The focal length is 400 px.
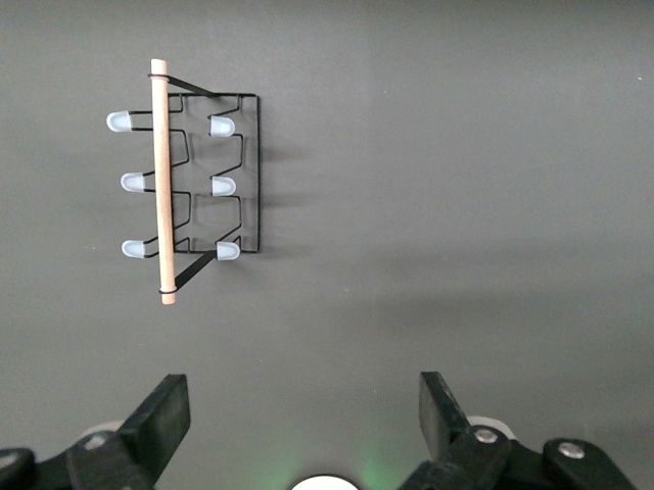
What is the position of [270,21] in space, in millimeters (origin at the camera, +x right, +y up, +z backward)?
(-79, 302, -521)

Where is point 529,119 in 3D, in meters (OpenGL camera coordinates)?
(0.278, 0.181, -0.548)

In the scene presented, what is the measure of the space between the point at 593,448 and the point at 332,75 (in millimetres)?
528

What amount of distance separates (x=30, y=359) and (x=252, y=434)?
38.1cm

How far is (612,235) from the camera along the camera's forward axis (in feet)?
1.920

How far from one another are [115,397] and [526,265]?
2.268 ft

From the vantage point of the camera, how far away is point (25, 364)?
2.094 ft

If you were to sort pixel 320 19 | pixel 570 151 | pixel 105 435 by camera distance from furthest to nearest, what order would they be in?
pixel 570 151 > pixel 320 19 > pixel 105 435

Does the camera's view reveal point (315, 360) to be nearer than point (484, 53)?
No

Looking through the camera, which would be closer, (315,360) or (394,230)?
(394,230)

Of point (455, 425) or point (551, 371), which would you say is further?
point (551, 371)

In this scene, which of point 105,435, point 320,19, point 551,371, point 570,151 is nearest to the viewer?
point 105,435

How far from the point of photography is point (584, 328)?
61.9 centimetres

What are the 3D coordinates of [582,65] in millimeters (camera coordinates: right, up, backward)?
(342, 249, -531)

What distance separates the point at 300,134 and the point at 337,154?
0.059 m

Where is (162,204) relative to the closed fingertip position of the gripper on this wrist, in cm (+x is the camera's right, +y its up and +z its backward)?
(-16.3, 10.9, -24.5)

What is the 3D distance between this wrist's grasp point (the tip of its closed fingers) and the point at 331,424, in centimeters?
54.8

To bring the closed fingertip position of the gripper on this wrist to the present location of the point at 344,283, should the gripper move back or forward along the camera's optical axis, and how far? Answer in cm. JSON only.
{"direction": "forward", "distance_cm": 44.0}

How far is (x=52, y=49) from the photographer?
20.89 inches

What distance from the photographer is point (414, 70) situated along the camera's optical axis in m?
0.534

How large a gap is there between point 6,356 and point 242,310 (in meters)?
0.395

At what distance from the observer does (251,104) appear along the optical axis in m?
0.546

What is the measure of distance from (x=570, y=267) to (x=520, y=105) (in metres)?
0.255

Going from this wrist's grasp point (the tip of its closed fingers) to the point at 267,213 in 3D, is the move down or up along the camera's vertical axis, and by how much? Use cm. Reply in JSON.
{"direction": "up", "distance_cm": 11.4}

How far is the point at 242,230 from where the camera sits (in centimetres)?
58.7

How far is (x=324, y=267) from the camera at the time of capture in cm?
59.9

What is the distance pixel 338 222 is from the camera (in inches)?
22.94
